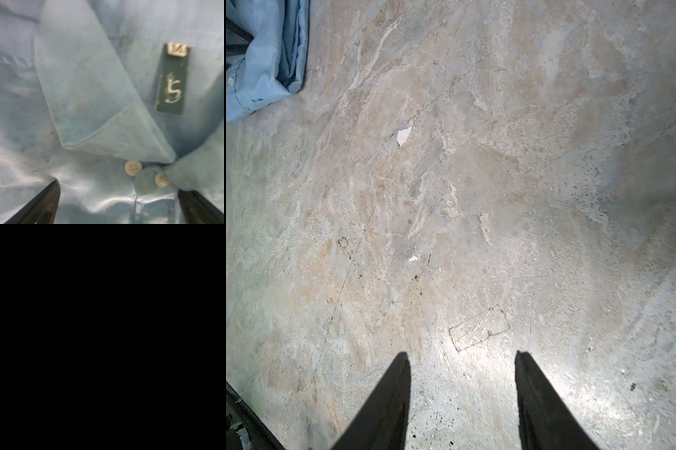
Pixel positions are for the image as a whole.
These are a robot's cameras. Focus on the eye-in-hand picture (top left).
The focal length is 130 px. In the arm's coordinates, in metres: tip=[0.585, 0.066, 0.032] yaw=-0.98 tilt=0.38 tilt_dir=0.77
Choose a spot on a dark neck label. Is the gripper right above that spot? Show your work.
Dark neck label: pixel (172, 81)
Where the gripper would land: (117, 187)
Offset right in the image ≈ 0.034 m
Offset up in the image ≈ 0.071 m
Image right, in the arm's axes = (cos(yaw), sin(yaw)) = (cos(-0.98), sin(-0.98)) = (0.557, -0.830)
Image up, in the arm's axes = (-sin(yaw), cos(yaw)) = (0.830, 0.557)
Move = offset right × image right + offset up × image up = 0.034 × (0.557, -0.830) + 0.071 × (0.830, 0.557) = (0.078, 0.011) m
Goal = tip + move = (0.585, 0.066) + (0.078, 0.011) = (0.663, 0.077) m
Distance to move = √(0.078² + 0.011²) = 0.079 m
Lined up (within 0.02 m)? 0.079 ≥ 0.02, so no
